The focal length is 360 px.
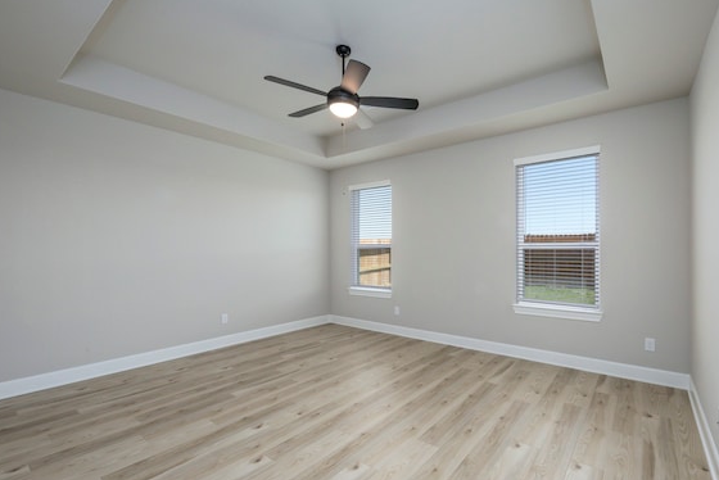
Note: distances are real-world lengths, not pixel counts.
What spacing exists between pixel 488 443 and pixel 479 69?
314cm

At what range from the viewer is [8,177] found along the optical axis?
3182mm

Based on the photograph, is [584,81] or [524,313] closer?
[584,81]

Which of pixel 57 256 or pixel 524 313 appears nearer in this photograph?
pixel 57 256

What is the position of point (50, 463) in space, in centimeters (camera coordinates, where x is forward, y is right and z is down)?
(214, -186, 135)

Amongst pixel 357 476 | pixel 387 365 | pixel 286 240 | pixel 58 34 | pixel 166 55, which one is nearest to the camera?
pixel 357 476

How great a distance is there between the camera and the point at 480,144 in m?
4.45

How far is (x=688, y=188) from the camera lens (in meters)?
3.18

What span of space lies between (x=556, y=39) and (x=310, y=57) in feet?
6.65

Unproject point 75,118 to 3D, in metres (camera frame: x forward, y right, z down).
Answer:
(3.54, -2.78, -1.19)

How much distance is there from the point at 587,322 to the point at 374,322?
2.85 metres

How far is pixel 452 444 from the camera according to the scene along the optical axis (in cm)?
231

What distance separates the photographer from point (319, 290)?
5.99 m

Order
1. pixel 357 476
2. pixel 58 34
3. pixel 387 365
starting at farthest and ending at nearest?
pixel 387 365
pixel 58 34
pixel 357 476

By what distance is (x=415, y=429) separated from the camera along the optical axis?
2511 millimetres

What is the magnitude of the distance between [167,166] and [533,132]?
422cm

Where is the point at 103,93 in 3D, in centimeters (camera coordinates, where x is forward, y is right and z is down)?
(323, -229, -131)

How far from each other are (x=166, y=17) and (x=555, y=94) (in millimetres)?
3357

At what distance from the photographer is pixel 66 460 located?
217cm

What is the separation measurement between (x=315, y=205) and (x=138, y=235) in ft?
8.79

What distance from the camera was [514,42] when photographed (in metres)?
2.96

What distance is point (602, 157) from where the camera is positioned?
3618 millimetres
